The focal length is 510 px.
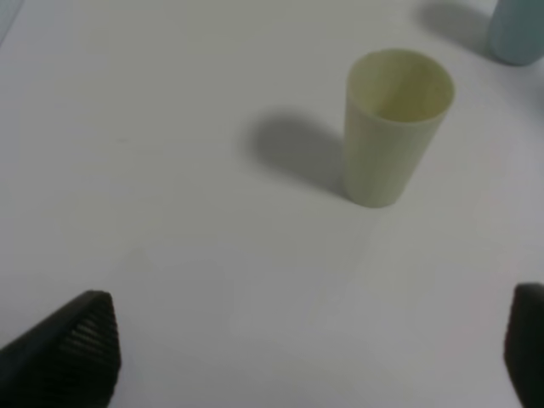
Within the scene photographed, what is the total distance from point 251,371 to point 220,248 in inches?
3.41

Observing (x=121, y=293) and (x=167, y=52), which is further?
(x=167, y=52)

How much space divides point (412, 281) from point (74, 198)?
0.240 meters

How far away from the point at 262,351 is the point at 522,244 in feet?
0.644

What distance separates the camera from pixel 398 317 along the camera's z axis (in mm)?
321

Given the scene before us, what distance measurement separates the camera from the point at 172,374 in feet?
0.961

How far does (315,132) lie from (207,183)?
10.1 centimetres

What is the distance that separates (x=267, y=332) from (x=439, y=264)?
0.125 m

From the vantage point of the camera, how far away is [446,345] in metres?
0.311

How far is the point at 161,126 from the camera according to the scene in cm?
41.7

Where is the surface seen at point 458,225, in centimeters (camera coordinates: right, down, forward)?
(12.9, 1.3, 36.8)

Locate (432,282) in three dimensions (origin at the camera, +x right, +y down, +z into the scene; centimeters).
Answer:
(10.1, 4.9, 33.8)

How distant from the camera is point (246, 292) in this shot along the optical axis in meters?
0.327

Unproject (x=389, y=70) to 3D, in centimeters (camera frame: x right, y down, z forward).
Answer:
(7.2, -8.6, 32.8)

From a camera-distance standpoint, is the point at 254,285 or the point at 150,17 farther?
the point at 150,17

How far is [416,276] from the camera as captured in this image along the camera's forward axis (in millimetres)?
340

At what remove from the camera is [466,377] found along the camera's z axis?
30.0cm

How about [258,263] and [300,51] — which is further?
[300,51]

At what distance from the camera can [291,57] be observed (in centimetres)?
48.0

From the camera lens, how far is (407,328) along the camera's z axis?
0.317m

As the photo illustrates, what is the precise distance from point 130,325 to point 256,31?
12.43 inches
